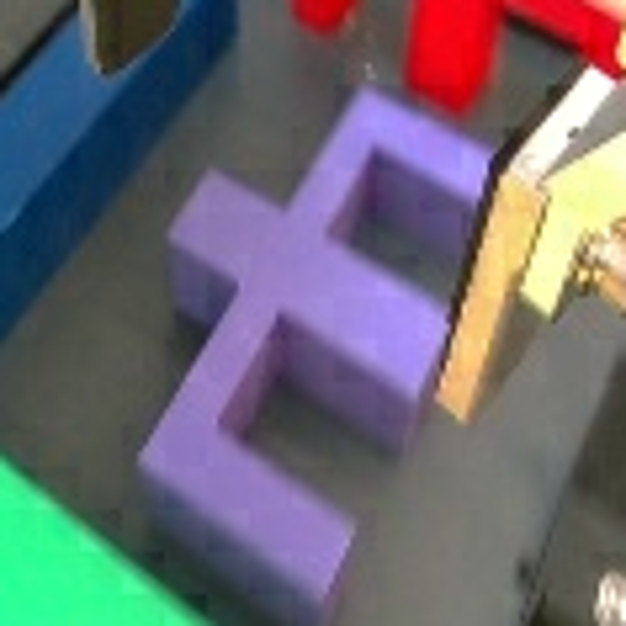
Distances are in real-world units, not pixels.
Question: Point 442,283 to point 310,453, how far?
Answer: 0.081 m

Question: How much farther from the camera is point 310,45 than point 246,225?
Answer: 0.097 m

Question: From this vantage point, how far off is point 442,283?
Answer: 0.337 m

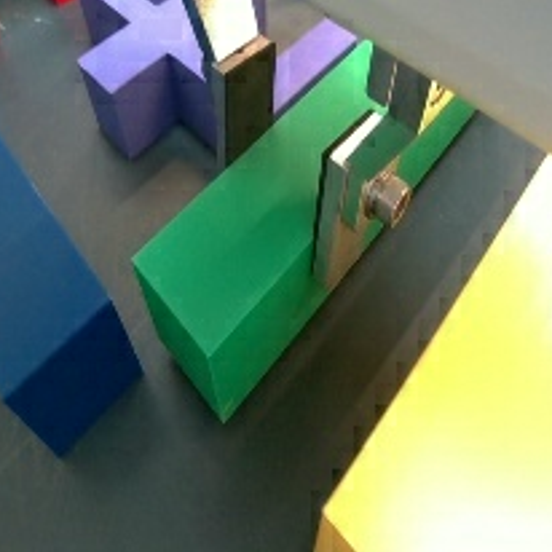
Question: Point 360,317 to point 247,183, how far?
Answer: 0.062 m

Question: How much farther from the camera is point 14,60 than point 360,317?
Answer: 0.089 m

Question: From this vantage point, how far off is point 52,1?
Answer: 0.287 m

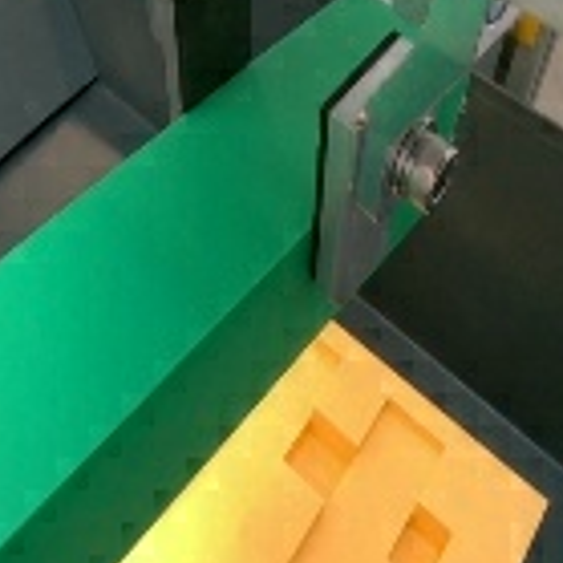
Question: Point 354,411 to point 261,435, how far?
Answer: 0.057 m

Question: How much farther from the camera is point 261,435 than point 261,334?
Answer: 0.254 m

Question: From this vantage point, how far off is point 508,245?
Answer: 0.391 m

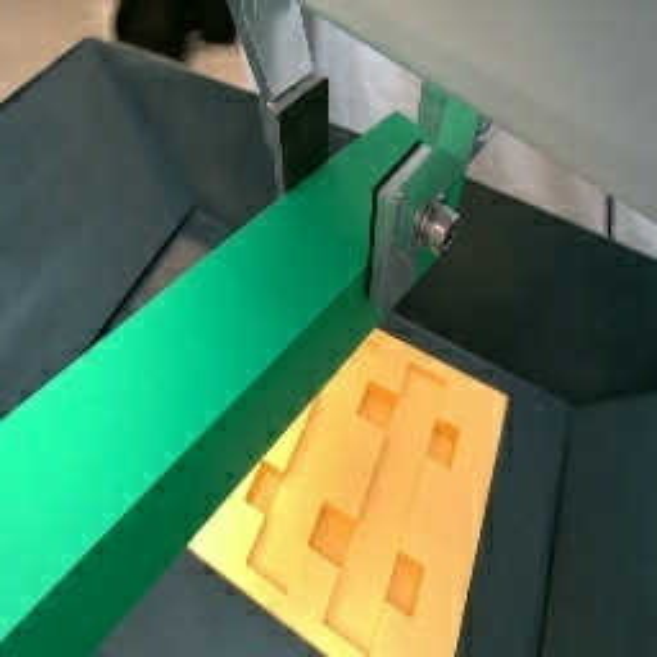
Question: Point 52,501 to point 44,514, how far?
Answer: 0.002 m

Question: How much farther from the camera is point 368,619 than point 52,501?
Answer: 0.233 m

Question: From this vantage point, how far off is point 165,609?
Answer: 0.366 m

